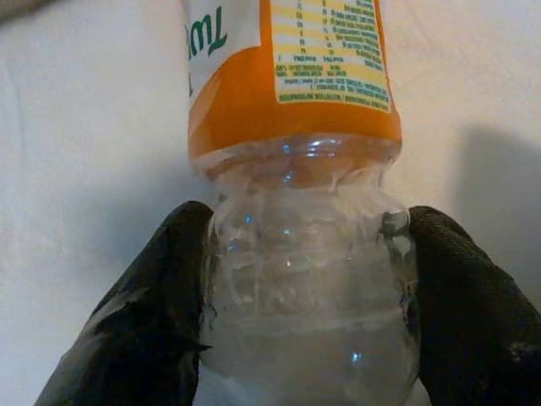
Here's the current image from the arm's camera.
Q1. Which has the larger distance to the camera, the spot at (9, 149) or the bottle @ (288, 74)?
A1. The spot at (9, 149).

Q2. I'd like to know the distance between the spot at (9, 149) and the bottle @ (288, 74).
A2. 9.1 cm.

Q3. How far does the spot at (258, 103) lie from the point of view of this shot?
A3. 7.6 cm.

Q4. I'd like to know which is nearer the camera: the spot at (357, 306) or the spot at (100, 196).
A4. The spot at (357, 306).

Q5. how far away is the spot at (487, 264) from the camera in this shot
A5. 7.0 cm.

